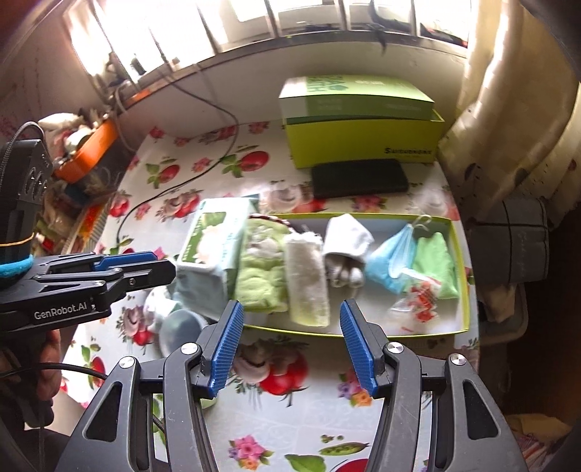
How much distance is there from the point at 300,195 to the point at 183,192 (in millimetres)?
265

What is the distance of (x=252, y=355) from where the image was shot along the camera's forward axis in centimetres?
25.5

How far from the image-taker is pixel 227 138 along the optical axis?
518 millimetres

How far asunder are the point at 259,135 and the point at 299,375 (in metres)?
0.502

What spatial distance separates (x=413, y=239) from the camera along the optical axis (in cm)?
26.1

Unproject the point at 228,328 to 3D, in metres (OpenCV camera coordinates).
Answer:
(-0.027, 0.037, 0.094)

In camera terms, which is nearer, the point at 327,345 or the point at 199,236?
the point at 327,345

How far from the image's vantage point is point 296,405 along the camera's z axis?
0.703 feet

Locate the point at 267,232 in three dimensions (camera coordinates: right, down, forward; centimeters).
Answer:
(-2.6, -1.6, 25.8)

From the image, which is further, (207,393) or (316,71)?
(316,71)

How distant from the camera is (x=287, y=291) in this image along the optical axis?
0.827ft

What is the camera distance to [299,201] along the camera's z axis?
14.15 inches

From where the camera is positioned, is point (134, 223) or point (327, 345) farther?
point (134, 223)

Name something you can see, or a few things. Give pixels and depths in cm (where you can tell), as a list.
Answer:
- small clear packet [418, 301]
- shallow tray [460, 270]: 21.8 cm
- green cloth [434, 261]: 24.0 cm
- blue face mask [390, 261]: 24.2 cm
- white sock [345, 236]: 24.4 cm
- fuzzy green towel [260, 276]: 24.8 cm

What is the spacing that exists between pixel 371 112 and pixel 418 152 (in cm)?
12.5

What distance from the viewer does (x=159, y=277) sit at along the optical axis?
143mm

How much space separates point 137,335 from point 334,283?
0.339 meters

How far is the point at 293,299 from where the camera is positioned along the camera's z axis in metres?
0.246
